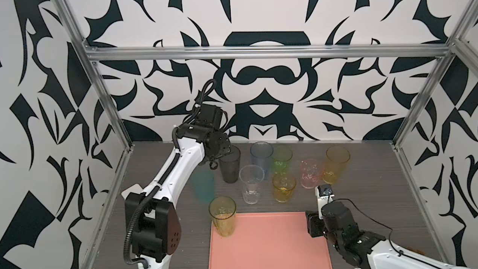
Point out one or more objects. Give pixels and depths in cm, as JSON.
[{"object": "green short glass", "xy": [281, 155], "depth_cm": 107.7}, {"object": "yellow short glass", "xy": [284, 183], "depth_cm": 105.2}]
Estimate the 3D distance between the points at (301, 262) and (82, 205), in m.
0.753
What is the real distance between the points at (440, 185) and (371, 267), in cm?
59.9
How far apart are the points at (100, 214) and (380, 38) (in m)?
1.175
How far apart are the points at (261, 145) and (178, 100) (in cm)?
37.8
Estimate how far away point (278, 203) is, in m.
1.057
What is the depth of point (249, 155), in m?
1.019
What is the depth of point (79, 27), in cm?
90.3
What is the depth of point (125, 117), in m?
1.188
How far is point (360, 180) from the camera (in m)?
1.130
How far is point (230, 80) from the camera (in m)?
1.066
